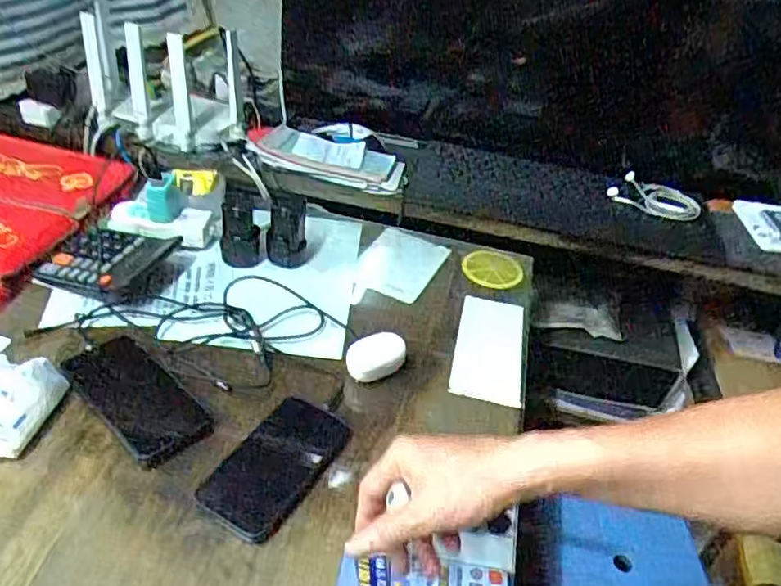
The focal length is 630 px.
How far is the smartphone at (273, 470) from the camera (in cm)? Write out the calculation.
Opposite edges: (321, 408), (225, 523)
True size across the line of sight ≈ 13.7 cm
Size in pixels = √((321 − 225)² + (523 − 408)²) = 150 px
Distance = focal length × true size ÷ size in pixels = 630 × 13.7 ÷ 150 = 57.5 cm
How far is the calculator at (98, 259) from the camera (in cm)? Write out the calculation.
Opposite edges: (32, 275), (181, 238)
True size across the line of sight ≈ 18.5 cm
Size in pixels = √((181 − 32)² + (275 − 238)²) = 154 px
Distance = focal length × true size ÷ size in pixels = 630 × 18.5 ÷ 154 = 75.7 cm
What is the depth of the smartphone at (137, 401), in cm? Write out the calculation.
Opposite edges: (93, 346), (184, 448)
True size across the line of sight ≈ 13.4 cm
Size in pixels = √((184 − 93)² + (448 − 346)²) = 137 px
Distance = focal length × true size ÷ size in pixels = 630 × 13.4 ÷ 137 = 61.6 cm
